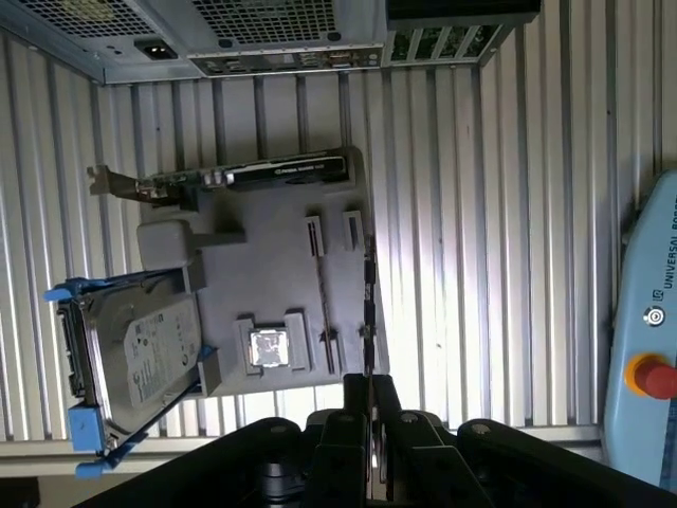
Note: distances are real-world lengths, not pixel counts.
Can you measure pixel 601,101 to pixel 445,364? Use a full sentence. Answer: distance from pixel 601,101 to pixel 445,364 is roughly 27.7 cm
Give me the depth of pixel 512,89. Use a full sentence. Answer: Pixel 512,89 has a depth from the camera of 37.1 cm.
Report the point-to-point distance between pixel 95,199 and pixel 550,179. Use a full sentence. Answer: The distance of pixel 95,199 from pixel 550,179 is about 42.4 cm.
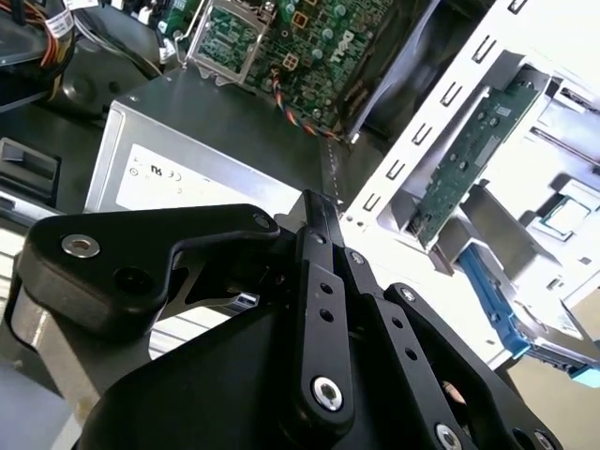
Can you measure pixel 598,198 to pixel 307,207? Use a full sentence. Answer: distance from pixel 598,198 to pixel 307,207 is roughly 38.5 cm
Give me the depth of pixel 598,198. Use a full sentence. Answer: Pixel 598,198 has a depth from the camera of 37.7 cm.
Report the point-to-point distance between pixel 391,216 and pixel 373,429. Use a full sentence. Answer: The distance of pixel 391,216 from pixel 373,429 is about 34.5 cm.
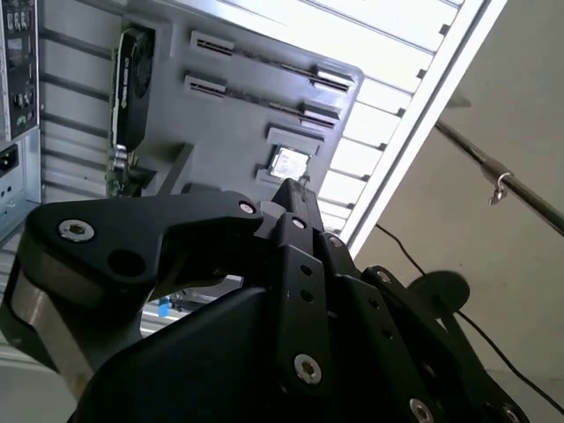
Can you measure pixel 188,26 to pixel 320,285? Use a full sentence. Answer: distance from pixel 188,26 to pixel 320,285 is roughly 29.0 cm
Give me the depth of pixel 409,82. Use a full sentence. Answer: Pixel 409,82 has a depth from the camera of 33.9 cm.
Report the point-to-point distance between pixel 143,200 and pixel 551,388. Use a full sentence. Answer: The distance of pixel 143,200 from pixel 551,388 is about 297.4 cm.
